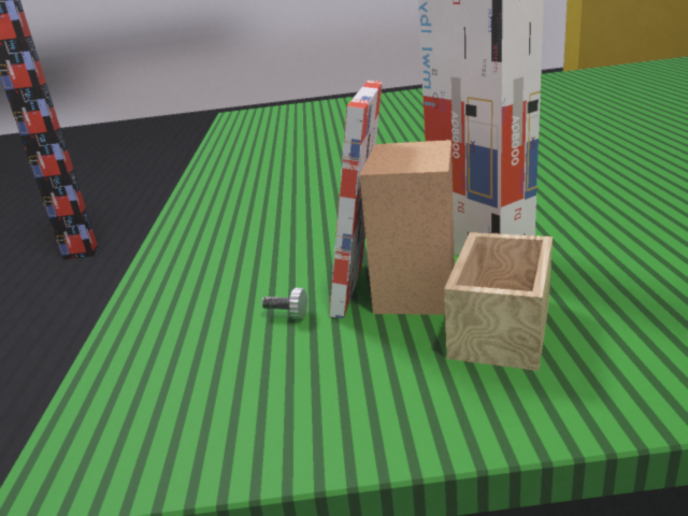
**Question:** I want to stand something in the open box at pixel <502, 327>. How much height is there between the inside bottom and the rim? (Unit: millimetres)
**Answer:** 48

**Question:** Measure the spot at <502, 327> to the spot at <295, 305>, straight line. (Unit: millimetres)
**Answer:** 157

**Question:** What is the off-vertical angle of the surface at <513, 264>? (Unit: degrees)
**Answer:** 0

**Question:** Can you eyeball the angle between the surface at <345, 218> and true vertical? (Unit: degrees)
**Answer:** 0

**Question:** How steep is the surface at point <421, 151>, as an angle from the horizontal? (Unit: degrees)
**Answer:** 0

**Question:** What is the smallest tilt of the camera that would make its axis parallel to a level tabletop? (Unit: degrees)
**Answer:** 26

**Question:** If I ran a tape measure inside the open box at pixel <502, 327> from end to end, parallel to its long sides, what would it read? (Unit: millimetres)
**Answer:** 76

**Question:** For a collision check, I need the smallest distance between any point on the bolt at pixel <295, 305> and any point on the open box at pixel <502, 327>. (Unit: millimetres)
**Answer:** 117

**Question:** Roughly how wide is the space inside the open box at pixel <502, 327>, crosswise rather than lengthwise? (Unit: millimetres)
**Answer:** 47

